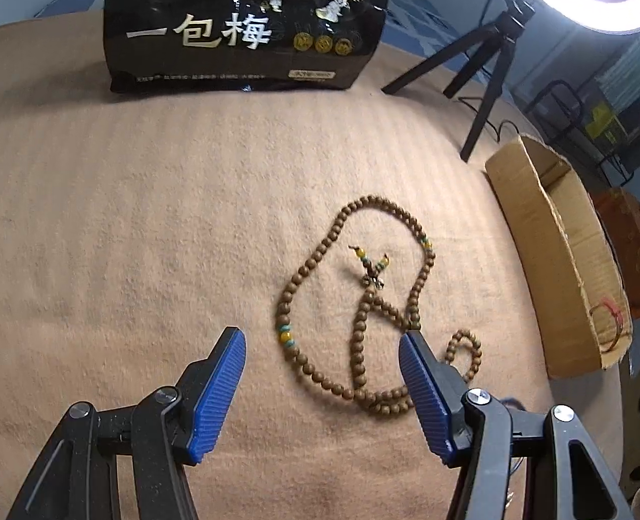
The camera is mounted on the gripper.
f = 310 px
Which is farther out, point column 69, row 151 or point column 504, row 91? point column 504, row 91
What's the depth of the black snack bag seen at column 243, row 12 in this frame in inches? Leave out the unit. 7.0
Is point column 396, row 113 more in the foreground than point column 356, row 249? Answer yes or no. No.
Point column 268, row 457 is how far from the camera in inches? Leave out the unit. 5.5
